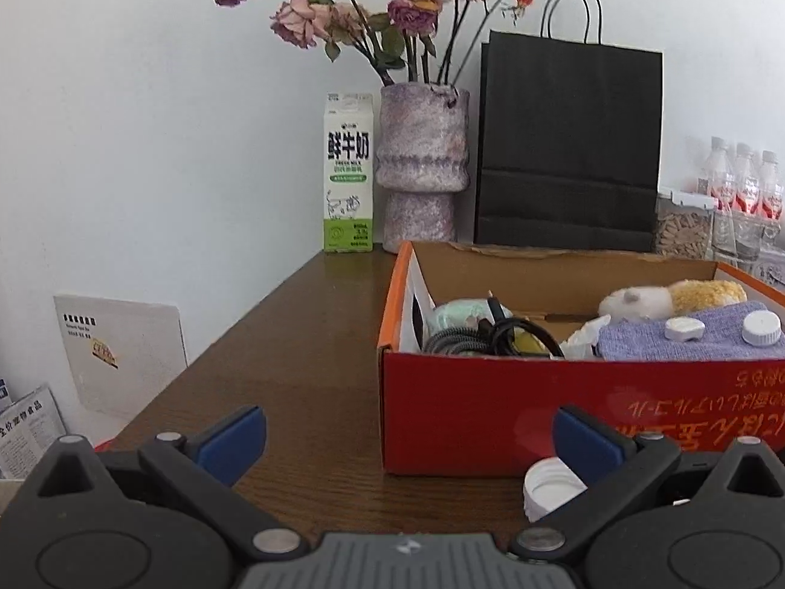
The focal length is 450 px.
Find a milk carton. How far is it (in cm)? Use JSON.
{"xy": [348, 120], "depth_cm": 60.0}
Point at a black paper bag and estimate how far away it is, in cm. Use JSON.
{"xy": [570, 129], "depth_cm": 55.6}
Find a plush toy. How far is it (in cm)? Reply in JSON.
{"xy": [640, 303], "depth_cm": 34.2}
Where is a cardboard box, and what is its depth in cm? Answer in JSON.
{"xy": [452, 415], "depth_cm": 19.8}
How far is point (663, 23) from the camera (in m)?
0.562
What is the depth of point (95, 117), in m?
0.724
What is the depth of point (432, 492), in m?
0.206
